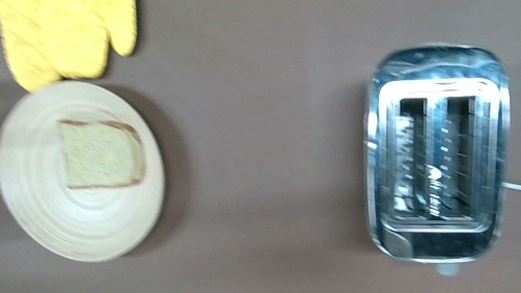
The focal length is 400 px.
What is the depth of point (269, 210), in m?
0.679
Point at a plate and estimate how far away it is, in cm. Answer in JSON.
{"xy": [93, 224], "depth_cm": 70.6}
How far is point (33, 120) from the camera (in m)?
0.675
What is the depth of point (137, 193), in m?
0.684
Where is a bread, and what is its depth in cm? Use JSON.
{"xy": [103, 152], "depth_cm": 66.3}
